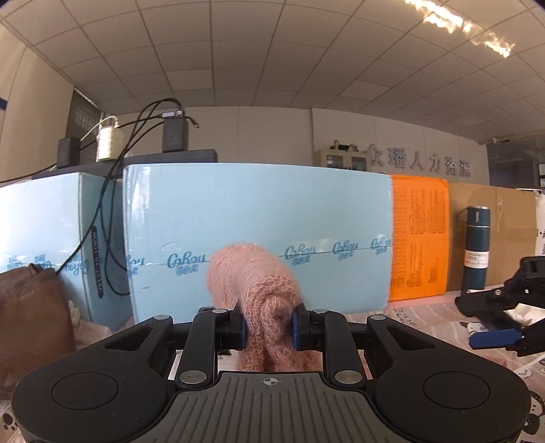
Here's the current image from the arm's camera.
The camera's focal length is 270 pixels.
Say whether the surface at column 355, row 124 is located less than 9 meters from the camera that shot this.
yes
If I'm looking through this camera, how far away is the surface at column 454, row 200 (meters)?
0.549 meters
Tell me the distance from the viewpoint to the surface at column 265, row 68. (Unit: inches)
112.9 inches
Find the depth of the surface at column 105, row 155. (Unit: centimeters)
38.3 centimeters
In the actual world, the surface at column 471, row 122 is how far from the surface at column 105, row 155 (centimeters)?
551.5 centimeters
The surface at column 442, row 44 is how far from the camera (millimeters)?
1861 millimeters
